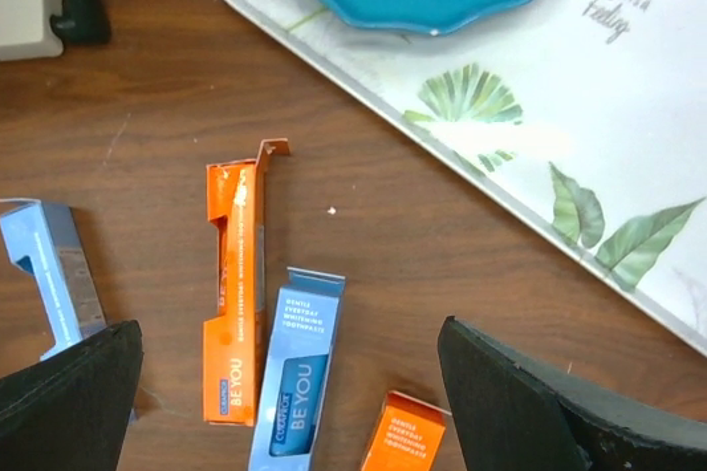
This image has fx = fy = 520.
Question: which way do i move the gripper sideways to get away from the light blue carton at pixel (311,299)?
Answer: left

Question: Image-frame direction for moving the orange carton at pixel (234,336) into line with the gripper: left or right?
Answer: right

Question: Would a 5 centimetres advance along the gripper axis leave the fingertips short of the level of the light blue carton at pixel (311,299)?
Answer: yes

